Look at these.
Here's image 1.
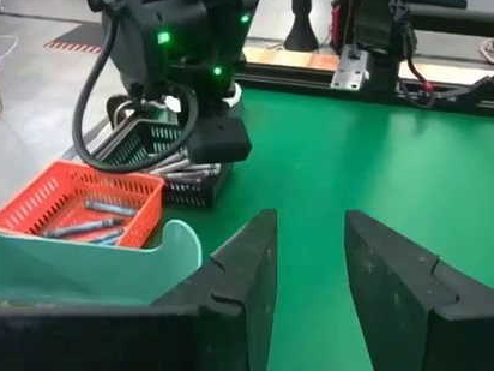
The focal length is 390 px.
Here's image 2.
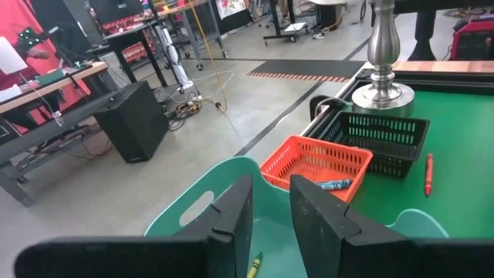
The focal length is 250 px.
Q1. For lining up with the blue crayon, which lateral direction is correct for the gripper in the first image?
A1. Left

